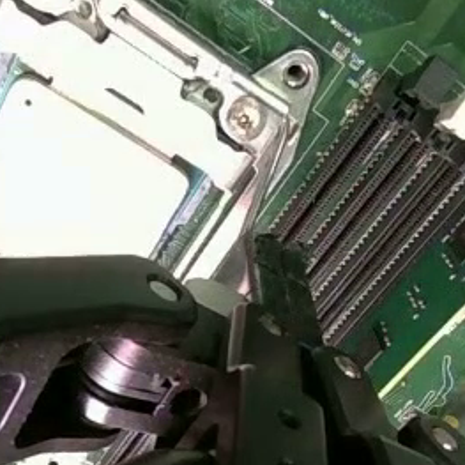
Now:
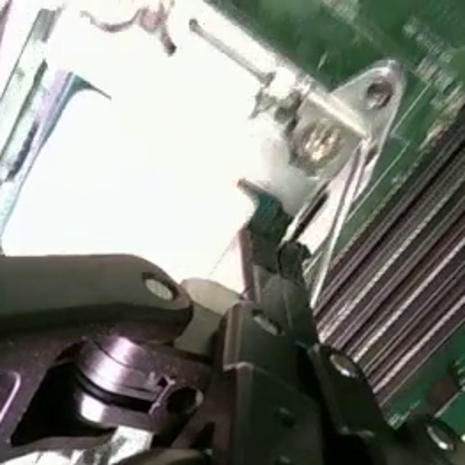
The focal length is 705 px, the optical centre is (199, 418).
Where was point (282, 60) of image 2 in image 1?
[206, 45]
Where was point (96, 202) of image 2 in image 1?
[41, 178]
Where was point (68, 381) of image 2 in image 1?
moved
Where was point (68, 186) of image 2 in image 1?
[14, 164]
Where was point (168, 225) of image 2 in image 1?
[110, 199]
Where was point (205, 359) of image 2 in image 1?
moved
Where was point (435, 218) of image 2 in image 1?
[357, 189]
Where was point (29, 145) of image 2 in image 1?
out of view
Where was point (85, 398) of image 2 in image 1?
moved
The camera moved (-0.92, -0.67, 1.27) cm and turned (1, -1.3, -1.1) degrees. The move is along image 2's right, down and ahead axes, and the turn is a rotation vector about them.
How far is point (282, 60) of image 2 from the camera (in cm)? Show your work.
In image 1: (206, 45)
Lens distortion: too large to triangulate
Estimated depth ≈ 12.8 cm
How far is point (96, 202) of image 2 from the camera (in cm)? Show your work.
In image 1: (41, 178)
Lens distortion: small
Corrected for the turn = (41, 178) rotated by (-1, 1.3, 1.1) degrees = (63, 190)
Shift in x = 63 - 96 = -33 px
Pixels from centre = 63 - 199 = -136 px
Depth = (focal length * move right - pixels from centre * move ahead) / shift = (705 * (-0.92) - (-136) * 1.27) / (-33) = (-648.6 - (-172.72)) / (-33) = -475.88 / (-33) = 14.4 cm
